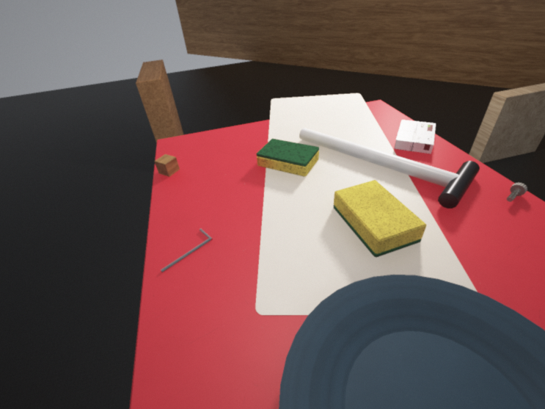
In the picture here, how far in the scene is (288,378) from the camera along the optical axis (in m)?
0.26

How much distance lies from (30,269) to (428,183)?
1956mm

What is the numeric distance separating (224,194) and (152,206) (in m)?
0.12

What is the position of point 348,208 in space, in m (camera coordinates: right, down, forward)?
(0.107, 0.005, 0.415)

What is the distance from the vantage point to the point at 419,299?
0.32 metres

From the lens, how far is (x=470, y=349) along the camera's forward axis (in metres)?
0.29

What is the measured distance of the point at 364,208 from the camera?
40.9 centimetres

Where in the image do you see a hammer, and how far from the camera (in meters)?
[403, 166], 0.506 meters

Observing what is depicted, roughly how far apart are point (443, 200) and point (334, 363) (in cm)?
30.0

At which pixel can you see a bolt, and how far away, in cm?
(516, 191), 44.7 cm

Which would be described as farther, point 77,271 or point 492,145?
point 492,145

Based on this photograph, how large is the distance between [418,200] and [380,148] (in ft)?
0.54

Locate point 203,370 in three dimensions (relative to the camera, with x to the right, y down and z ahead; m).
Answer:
(-0.068, 0.164, 0.292)

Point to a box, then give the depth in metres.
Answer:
(415, 136), 0.579 metres

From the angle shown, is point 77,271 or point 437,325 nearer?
point 437,325

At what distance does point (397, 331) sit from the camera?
0.30 metres

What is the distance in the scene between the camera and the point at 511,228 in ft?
1.34

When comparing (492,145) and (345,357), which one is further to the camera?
(492,145)

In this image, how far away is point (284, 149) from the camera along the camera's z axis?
0.56 m

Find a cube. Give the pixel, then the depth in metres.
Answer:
(167, 165), 0.553 metres

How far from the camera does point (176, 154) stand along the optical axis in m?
0.63
